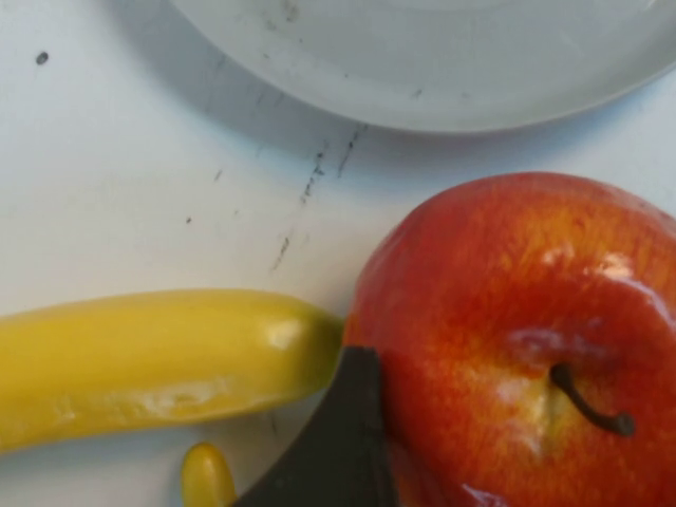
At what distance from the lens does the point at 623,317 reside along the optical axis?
10.0cm

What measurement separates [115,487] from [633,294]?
0.15 metres

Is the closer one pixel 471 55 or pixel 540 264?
pixel 540 264

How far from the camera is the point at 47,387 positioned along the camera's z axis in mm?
159

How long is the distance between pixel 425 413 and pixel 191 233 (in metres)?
0.11

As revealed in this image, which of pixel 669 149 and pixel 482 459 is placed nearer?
pixel 482 459

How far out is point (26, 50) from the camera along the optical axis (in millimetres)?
191

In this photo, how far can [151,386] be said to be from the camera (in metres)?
0.16

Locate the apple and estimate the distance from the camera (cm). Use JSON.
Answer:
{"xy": [507, 318], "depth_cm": 10.3}

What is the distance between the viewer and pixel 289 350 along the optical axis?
157 mm

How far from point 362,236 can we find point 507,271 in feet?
0.28

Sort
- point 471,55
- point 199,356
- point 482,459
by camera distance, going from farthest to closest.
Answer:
point 471,55
point 199,356
point 482,459

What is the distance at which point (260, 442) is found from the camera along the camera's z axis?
18.4 centimetres

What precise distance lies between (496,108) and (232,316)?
91 millimetres

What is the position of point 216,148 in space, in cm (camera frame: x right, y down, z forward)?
(-3.4, -3.3, 18.5)

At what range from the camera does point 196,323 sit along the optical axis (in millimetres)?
159

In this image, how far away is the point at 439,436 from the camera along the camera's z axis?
9.9 centimetres

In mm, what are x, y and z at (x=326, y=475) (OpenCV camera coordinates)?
(-1, 23, 69)
